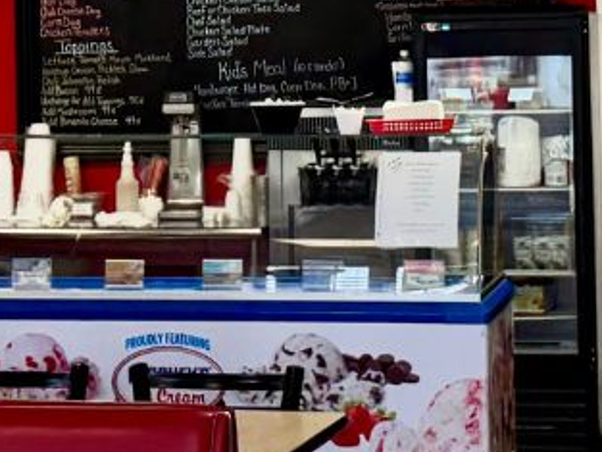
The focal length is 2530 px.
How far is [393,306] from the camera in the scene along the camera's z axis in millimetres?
5792

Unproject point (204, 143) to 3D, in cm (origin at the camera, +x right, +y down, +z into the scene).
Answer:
(-26, -22, 672)

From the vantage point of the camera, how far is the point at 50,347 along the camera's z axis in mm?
5958

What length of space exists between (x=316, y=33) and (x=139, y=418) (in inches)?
233

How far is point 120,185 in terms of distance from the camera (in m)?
6.46

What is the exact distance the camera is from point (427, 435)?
5849mm

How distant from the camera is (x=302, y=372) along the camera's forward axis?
5.82m

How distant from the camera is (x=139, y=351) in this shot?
5.93 metres

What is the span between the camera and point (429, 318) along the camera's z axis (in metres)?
5.77

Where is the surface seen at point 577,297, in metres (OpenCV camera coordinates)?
(0.88, 0.23, 8.08)

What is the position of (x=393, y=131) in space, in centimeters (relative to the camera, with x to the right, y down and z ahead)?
(24, -25, 670)

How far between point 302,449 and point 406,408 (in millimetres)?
1516

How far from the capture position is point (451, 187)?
19.3 feet

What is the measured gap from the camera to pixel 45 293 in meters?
6.00

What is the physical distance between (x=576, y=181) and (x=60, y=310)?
8.84ft
